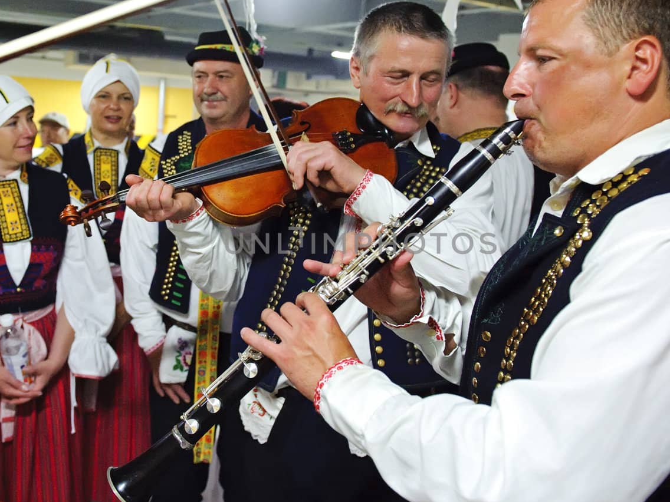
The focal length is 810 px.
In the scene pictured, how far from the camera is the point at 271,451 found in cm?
204

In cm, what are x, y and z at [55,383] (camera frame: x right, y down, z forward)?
(-97, 46, 284)

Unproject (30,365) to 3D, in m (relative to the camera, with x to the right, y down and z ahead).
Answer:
(-1.03, 0.39, 2.77)

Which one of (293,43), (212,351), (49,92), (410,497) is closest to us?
(410,497)

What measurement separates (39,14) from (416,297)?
37.2 ft

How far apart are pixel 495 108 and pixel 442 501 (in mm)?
2287

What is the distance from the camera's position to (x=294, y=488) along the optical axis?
77.9 inches

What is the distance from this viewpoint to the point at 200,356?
2.77 meters

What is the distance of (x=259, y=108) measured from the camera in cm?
220

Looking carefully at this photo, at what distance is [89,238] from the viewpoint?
2953mm

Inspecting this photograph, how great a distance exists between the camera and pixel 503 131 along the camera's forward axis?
4.62ft

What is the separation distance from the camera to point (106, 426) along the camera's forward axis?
10.2ft

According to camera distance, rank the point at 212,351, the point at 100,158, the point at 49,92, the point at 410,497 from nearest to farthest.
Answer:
the point at 410,497
the point at 212,351
the point at 100,158
the point at 49,92

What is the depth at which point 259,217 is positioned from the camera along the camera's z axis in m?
2.06

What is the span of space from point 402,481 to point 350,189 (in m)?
0.94

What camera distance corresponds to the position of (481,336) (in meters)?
1.36

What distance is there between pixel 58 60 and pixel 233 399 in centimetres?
1726

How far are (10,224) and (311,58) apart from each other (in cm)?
1132

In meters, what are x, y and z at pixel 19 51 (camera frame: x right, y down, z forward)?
(-0.38, -0.24, 0.99)

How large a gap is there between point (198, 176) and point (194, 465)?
1.16 m

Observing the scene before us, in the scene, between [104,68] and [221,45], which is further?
[104,68]

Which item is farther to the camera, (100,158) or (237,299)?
(100,158)
